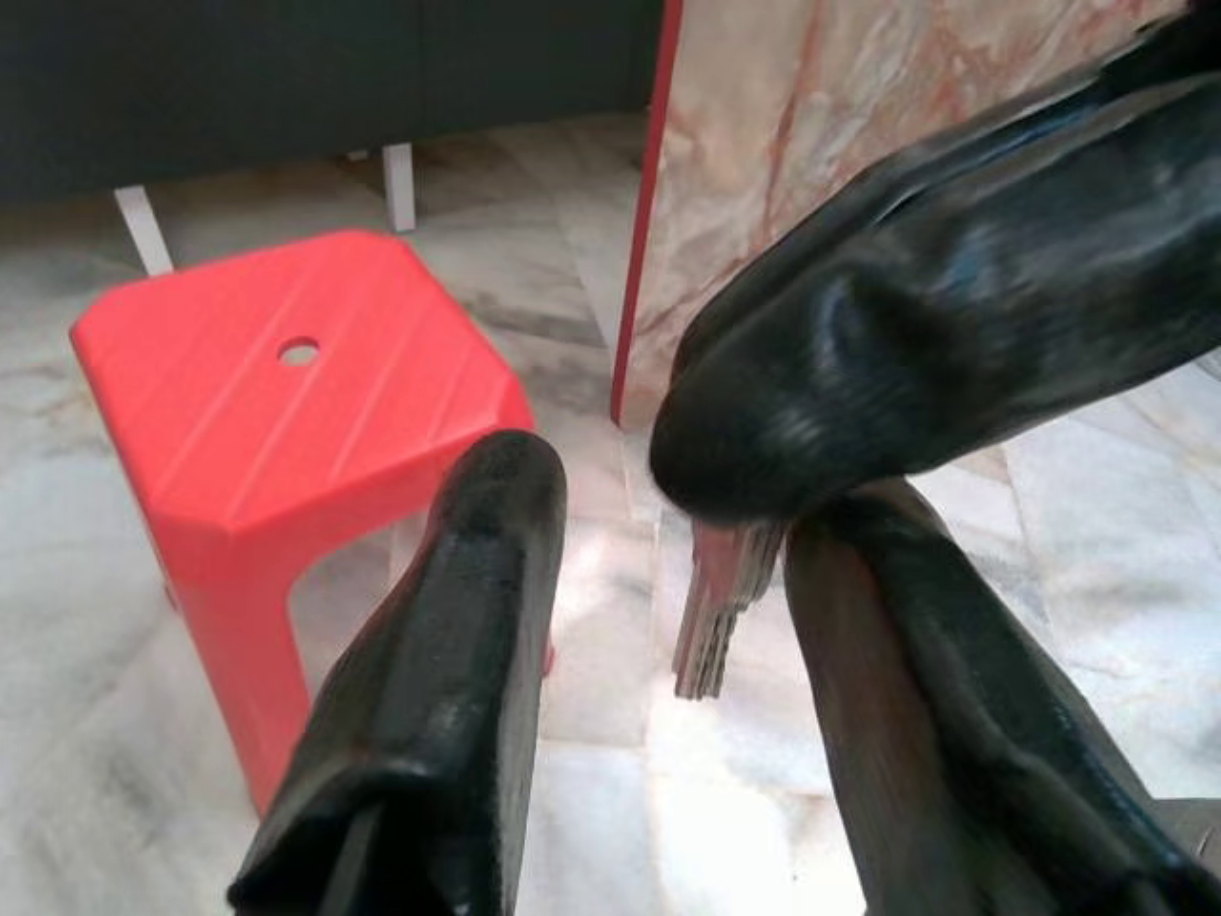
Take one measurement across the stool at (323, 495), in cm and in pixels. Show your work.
Physical span ≈ 26.7 cm
Edge pixels: (161, 560), (529, 414)
Span in pixels = √((529 − 161)² + (560 − 414)²) = 396 px
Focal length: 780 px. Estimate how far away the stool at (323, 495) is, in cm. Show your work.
Distance from the camera = focal length × physical span / span in pixels = 780 × 26.7 / 396 = 52.6 cm
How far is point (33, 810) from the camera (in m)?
0.773
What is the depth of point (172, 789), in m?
0.799
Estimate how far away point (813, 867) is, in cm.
81.8
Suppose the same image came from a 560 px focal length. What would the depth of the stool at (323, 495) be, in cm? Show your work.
Distance from the camera = focal length × physical span / span in pixels = 560 × 26.7 / 396 = 37.8 cm
